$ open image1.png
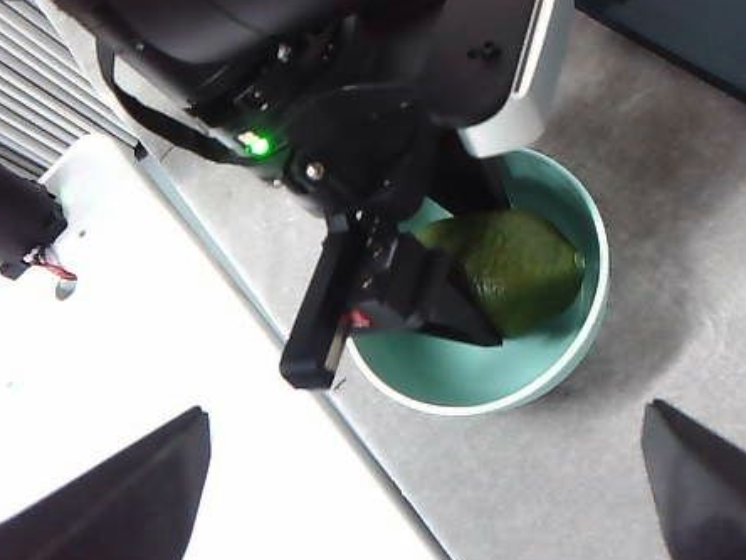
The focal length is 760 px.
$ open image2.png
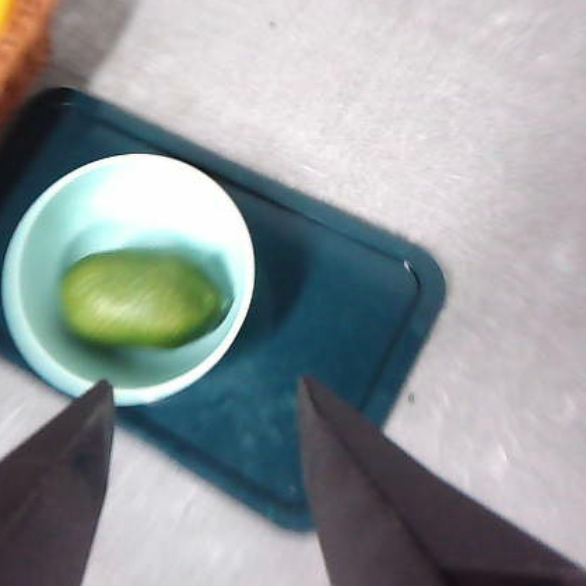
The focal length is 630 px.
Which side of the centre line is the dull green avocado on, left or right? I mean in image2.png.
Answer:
left
